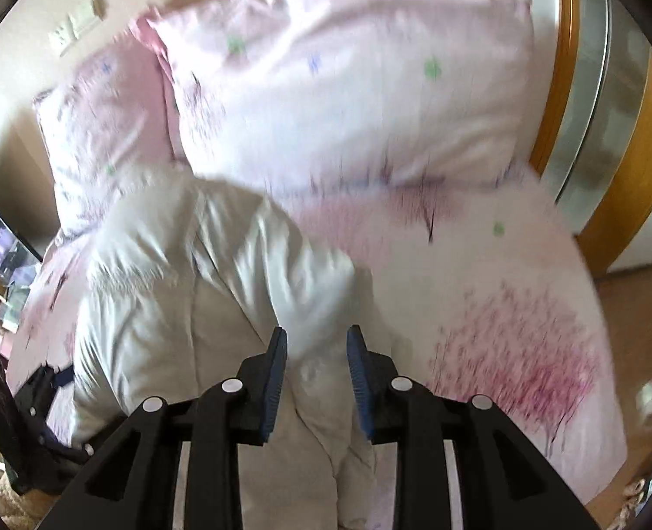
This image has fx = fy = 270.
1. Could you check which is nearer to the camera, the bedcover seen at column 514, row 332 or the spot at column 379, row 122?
the bedcover seen at column 514, row 332
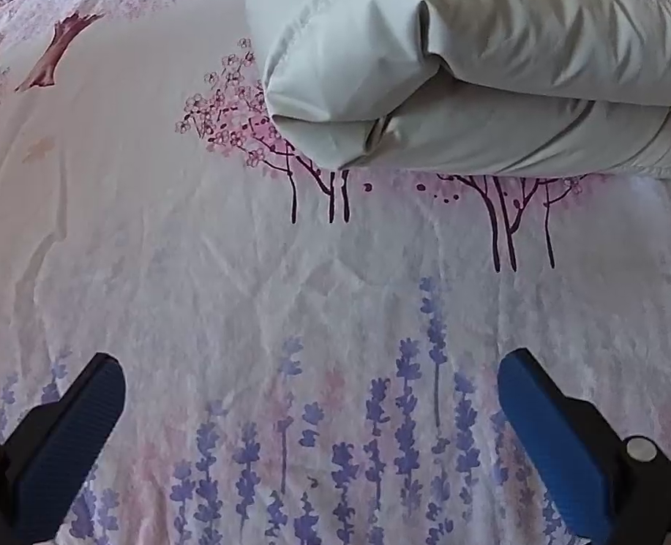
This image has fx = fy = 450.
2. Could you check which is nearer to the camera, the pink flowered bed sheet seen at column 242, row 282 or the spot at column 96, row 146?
the pink flowered bed sheet seen at column 242, row 282
